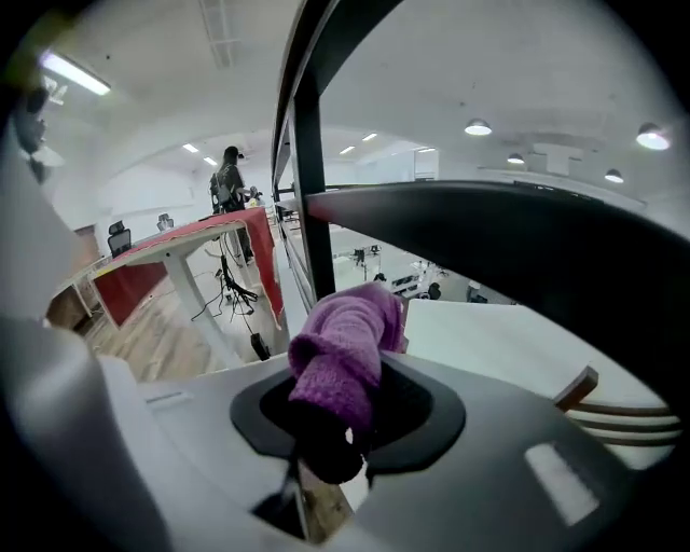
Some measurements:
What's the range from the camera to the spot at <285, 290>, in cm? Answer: 130.9 centimeters
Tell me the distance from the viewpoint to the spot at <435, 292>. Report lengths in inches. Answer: 162.0 inches
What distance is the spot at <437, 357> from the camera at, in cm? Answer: 190.1 centimeters
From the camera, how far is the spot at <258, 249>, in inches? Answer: 17.0 inches
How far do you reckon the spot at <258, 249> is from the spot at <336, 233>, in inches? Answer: 106.5 inches
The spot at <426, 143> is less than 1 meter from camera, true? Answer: no
